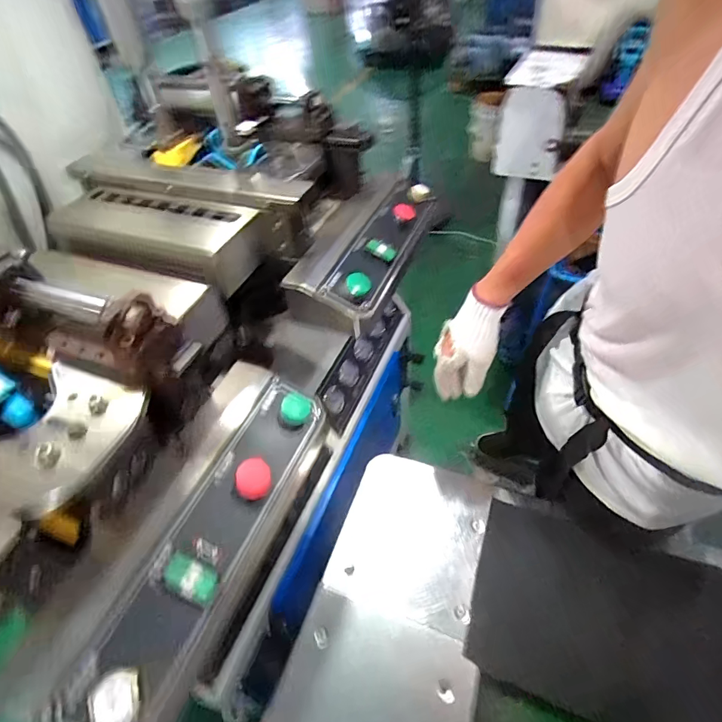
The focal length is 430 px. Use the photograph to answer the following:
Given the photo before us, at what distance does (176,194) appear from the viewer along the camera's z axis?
73.4 centimetres

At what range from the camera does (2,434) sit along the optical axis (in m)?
0.458

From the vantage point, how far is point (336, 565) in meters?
0.643

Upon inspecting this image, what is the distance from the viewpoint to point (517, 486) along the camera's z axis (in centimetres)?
136.5

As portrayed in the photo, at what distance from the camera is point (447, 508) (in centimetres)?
69.3

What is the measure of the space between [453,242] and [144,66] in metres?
1.729

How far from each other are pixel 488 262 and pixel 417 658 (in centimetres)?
216.6

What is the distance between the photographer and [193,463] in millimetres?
553

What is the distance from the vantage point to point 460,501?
2.294 ft

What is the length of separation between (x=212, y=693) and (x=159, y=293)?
1.953 ft

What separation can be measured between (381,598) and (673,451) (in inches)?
16.90

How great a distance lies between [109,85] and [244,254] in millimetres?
515

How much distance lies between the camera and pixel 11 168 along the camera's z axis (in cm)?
77.9

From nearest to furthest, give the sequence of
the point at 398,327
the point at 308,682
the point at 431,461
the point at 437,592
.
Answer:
the point at 308,682 → the point at 437,592 → the point at 398,327 → the point at 431,461

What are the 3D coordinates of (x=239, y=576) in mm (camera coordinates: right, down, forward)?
(-141, 251, 498)

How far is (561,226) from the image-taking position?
512 millimetres

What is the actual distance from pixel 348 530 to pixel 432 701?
0.784 ft

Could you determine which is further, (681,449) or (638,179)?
(681,449)

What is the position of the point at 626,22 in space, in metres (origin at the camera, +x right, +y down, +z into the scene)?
(0.657, -0.837, 1.057)

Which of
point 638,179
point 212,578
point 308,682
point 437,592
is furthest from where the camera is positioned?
point 437,592

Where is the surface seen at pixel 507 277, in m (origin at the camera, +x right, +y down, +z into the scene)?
(0.190, -0.109, 0.555)

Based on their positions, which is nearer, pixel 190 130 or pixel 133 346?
pixel 133 346
